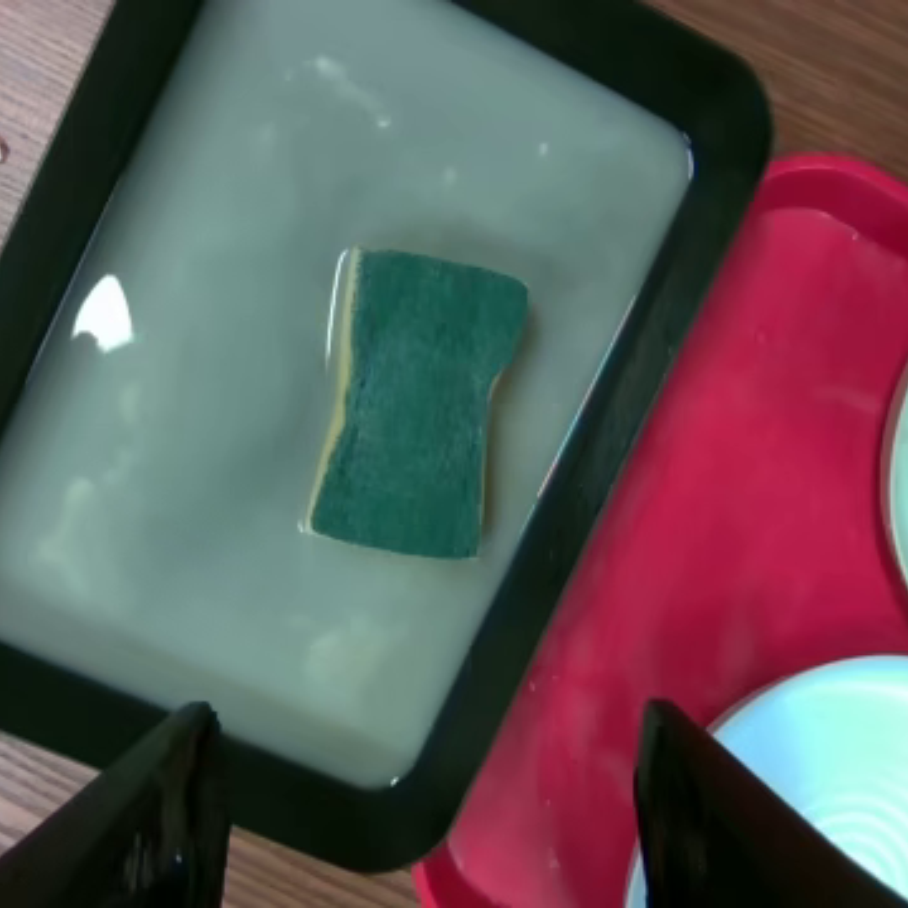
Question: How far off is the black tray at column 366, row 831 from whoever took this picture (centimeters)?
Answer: 26.5 cm

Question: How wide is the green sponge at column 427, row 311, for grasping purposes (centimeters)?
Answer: 4.6 cm

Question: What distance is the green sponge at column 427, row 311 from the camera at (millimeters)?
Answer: 247 mm

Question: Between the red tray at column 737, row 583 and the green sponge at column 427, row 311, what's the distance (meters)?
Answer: 0.150 m

